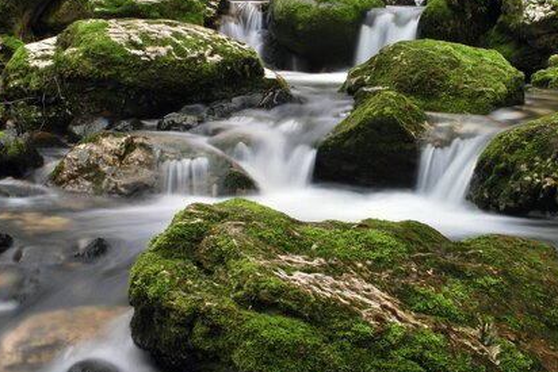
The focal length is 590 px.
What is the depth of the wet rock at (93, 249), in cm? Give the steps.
Opposite edges: (74, 256), (109, 244)
True span ≈ 27.5 cm
Span in pixels = √((109 − 74)² + (256 − 244)²) = 37 px
Distance from the camera = focal length × true span / span in pixels = 590 × 27.5 / 37 = 438.5 cm
